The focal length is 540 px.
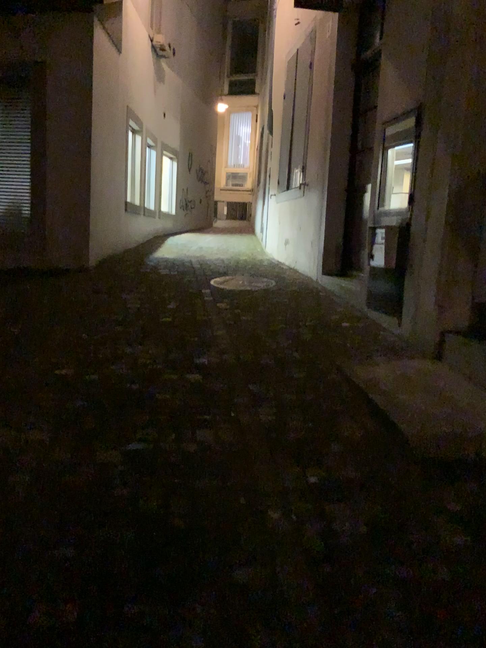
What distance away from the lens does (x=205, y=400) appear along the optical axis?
8.93ft

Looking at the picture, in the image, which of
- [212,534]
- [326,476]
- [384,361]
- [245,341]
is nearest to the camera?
[212,534]

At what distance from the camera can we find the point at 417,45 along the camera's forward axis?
3.70m

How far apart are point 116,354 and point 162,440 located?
1141mm

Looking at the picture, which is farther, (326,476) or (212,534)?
(326,476)

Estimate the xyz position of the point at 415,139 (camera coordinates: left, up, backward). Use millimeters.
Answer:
(-1185, 1216, -3682)

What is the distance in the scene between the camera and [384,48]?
4281mm

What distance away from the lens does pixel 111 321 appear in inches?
161

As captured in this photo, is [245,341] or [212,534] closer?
[212,534]

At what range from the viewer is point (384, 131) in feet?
13.8

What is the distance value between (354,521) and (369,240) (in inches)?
116

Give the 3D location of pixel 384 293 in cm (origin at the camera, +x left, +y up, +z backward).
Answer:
(-111, 18, -419)

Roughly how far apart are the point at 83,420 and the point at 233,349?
132 centimetres

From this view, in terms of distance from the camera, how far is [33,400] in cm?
258

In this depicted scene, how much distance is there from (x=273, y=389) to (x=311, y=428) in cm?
43

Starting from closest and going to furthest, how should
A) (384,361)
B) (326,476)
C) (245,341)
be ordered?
(326,476) → (384,361) → (245,341)

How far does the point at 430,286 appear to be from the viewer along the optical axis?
137 inches

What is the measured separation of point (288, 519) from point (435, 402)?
1.07 metres

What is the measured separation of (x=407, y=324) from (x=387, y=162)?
1275mm

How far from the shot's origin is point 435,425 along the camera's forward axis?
2.32 m

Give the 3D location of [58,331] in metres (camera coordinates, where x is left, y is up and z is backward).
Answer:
(1.28, -0.10, -3.76)

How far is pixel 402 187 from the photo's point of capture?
3859mm
